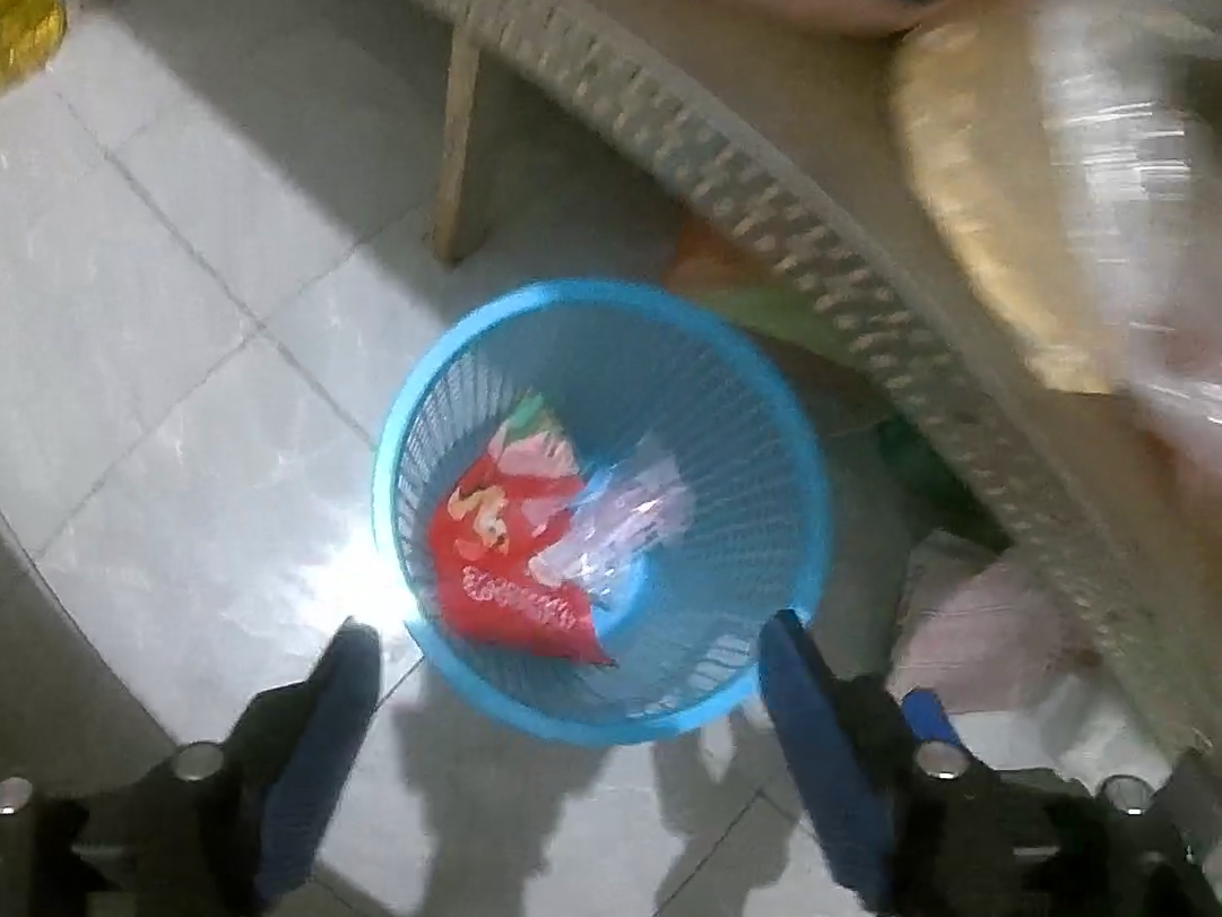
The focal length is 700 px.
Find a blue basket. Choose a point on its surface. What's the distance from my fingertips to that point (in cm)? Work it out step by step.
Where the fingertips would meet: at (571, 634), depth ≈ 13.1 cm
Blue basket: at (622, 363), depth ≈ 45.4 cm
Ahead = object depth - fingertip depth = 45.4 - 13.1 = 32.3 cm
Right of the fingertips ≈ 3.2 cm
Down from the fingertips ≈ -9.4 cm
Straight-line distance = sqrt(ahead^2 + right^2 + down^2) = sqrt(32.3^2 + 3.2^2 + (-9.4)^2) = 33.8 cm
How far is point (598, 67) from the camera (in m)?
0.280
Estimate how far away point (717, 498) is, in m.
0.467
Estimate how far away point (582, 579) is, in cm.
48.5
